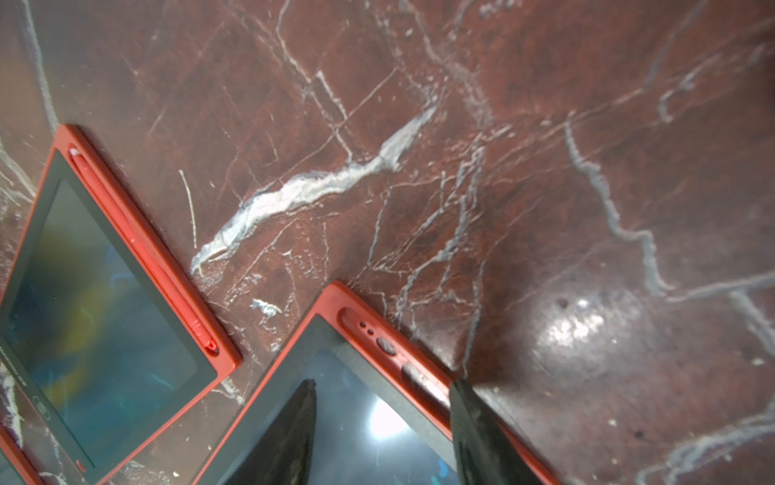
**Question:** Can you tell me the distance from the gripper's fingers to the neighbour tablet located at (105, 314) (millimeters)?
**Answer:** 176 mm.

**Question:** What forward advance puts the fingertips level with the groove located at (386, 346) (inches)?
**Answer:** 0.5 in.

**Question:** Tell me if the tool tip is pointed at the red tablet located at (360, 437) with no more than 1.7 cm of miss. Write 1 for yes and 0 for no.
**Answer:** 0

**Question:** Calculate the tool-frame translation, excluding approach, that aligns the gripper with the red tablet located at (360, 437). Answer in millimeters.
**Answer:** Left 9 mm, down 35 mm.

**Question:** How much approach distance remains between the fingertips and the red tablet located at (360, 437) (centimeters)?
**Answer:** 0.6 cm.

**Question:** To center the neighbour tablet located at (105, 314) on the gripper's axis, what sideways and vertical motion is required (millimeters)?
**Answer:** Left 163 mm, down 21 mm.

